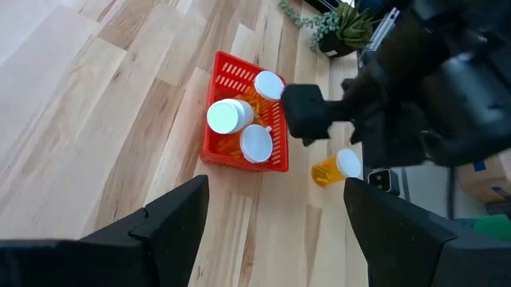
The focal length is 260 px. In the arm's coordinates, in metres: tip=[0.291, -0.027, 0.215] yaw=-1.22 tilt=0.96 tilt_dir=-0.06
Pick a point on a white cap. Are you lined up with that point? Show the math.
White cap: at (268, 84)
Going straight down, the gripper lands at: (166, 248)
Error right in the image ≈ 0.085 m
Error up in the image ≈ 0.207 m
Image right, in the arm's axes = (cos(yaw), sin(yaw)) = (cos(-1.22), sin(-1.22)) = (0.344, -0.939)
Image up, in the arm's axes = (-sin(yaw), cos(yaw)) = (0.939, 0.344)
Move = error right * image right + error up * image up = 0.085 * (0.344, -0.939) + 0.207 * (0.939, 0.344) = (0.224, -0.009) m
Goal = tip + move = (0.291, -0.027) + (0.224, -0.009) = (0.515, -0.036) m
Distance to move = sqrt(0.224^2 + (-0.009)^2) = 0.224 m
Lined up (within 0.02 m)? 0.224 >= 0.02, so no
